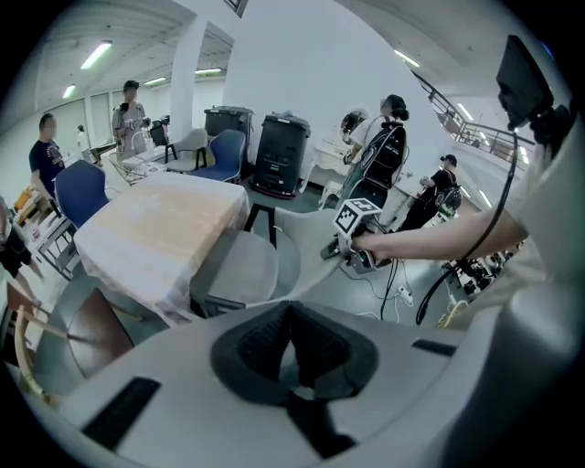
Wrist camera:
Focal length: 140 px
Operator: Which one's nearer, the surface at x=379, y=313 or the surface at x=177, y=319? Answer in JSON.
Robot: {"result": "surface at x=177, y=319"}
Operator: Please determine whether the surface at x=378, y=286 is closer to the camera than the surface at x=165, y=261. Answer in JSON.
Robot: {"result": false}
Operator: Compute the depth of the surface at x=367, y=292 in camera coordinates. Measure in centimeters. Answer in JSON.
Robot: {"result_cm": 116.1}
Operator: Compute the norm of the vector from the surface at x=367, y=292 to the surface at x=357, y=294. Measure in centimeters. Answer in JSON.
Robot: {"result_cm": 13.4}
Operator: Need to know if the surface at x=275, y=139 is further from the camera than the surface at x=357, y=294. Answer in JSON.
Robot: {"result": true}
